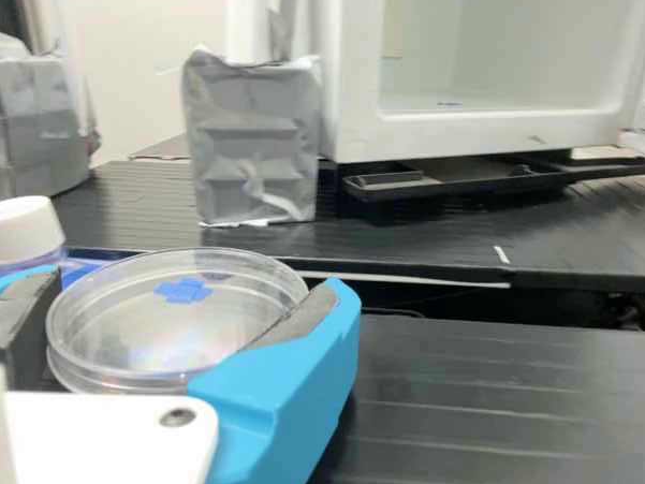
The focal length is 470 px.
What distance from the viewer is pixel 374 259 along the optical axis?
0.30 metres

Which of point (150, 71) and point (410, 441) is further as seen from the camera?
point (150, 71)

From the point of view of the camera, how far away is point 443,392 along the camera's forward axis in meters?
0.17

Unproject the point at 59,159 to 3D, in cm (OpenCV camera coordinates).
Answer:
(-23.8, -7.5, 43.2)

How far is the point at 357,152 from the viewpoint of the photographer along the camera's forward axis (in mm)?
367

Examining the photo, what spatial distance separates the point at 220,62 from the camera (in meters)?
0.32

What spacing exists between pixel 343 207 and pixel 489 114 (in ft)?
0.50

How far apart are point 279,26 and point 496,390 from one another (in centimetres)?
31.3

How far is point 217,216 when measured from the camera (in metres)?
0.35

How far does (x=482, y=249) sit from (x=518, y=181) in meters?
0.11

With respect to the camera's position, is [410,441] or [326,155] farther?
[326,155]

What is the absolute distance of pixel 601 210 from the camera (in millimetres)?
384

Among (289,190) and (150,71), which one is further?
(150,71)

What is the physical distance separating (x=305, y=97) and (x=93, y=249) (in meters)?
0.18

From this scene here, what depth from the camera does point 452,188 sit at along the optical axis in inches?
14.31

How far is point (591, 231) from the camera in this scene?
1.124ft

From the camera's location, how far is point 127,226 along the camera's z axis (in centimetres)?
35.9

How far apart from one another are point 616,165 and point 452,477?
420mm

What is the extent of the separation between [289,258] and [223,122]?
0.357 feet

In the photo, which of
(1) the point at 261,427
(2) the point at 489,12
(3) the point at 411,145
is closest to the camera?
(1) the point at 261,427

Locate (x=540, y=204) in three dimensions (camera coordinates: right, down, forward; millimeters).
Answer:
(186, -32, 399)

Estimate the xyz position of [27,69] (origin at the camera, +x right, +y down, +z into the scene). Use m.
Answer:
(-0.237, -0.139, 0.386)

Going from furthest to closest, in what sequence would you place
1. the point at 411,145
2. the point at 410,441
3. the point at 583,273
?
the point at 411,145, the point at 583,273, the point at 410,441
